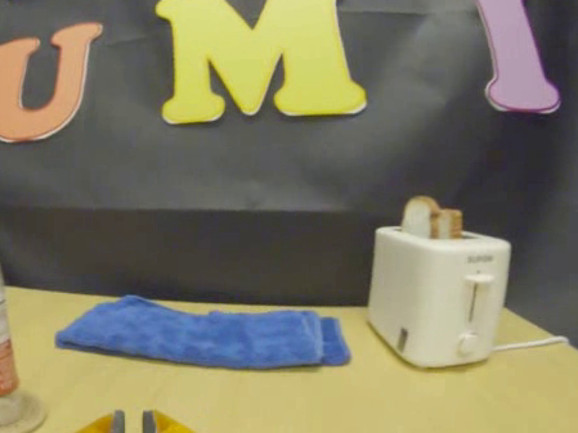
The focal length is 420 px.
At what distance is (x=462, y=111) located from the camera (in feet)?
2.243

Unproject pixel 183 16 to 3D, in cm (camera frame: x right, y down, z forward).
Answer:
(-17.1, -46.3, 75.7)

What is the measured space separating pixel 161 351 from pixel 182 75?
582mm

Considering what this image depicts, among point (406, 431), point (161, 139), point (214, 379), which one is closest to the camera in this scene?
point (406, 431)

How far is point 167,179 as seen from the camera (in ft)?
2.559

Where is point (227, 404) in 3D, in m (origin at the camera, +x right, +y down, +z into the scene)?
(-0.049, 0.205, 0.375)

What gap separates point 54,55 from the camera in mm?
794

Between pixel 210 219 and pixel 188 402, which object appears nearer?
pixel 188 402

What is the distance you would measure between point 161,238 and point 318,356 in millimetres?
439

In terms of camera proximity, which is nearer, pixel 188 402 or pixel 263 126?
pixel 188 402

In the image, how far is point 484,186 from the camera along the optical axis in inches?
27.66

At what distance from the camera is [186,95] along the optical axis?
772mm

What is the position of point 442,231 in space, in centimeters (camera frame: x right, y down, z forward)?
(21.0, 1.7, 55.0)

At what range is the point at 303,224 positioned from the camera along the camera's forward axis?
2.463 feet

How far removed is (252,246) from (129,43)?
0.536 m

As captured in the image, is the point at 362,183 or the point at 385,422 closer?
the point at 385,422

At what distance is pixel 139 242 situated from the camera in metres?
0.794

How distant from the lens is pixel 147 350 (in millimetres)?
475

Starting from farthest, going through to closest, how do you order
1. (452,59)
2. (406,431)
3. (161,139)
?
(161,139), (452,59), (406,431)

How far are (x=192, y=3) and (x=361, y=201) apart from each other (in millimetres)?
537

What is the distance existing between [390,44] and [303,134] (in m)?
0.254

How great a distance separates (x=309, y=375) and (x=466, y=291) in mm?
217

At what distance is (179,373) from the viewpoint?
43.6 centimetres
